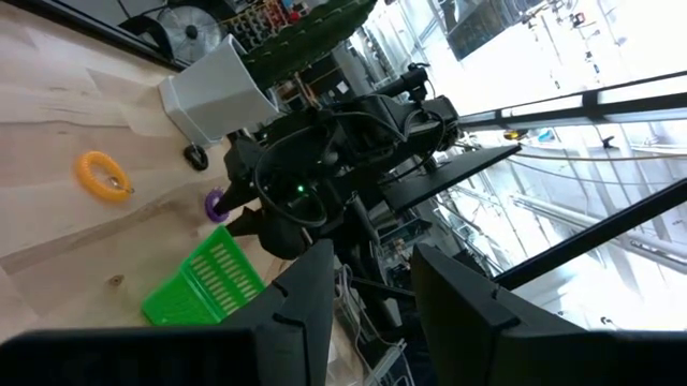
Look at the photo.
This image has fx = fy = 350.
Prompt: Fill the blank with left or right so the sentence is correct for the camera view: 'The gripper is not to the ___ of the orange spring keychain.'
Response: left

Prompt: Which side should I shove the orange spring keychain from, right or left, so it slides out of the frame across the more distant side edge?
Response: left

